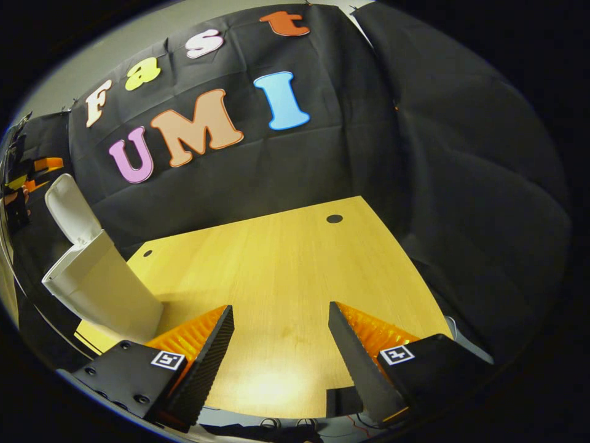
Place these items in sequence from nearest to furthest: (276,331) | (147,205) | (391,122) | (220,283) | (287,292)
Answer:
(276,331), (287,292), (220,283), (391,122), (147,205)

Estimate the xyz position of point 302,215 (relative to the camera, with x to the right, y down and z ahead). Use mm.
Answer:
(29, -26, 741)

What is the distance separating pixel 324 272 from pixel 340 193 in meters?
0.475

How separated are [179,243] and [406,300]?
0.822m

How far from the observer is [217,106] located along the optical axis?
0.647 metres

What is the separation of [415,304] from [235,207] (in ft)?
2.517

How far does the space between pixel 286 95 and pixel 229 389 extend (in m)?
0.974

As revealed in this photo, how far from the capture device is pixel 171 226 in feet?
2.856

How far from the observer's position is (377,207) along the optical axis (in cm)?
85.6

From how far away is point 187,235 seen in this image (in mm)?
806

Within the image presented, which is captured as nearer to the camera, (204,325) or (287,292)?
(204,325)

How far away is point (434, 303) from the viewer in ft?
0.925

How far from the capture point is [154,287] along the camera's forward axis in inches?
19.36

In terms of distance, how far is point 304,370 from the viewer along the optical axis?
0.234 m

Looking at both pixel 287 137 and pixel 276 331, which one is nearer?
pixel 276 331

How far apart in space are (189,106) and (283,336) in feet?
3.116

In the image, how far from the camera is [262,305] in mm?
385

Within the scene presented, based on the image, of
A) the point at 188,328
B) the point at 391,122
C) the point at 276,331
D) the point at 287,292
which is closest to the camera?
the point at 188,328

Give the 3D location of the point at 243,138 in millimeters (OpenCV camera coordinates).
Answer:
(-191, -377, 716)

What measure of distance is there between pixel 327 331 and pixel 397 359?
0.280 meters

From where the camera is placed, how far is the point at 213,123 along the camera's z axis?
0.680m

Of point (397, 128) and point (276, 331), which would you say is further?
point (397, 128)

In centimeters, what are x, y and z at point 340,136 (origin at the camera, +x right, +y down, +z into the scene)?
(18.3, -38.0, 71.7)
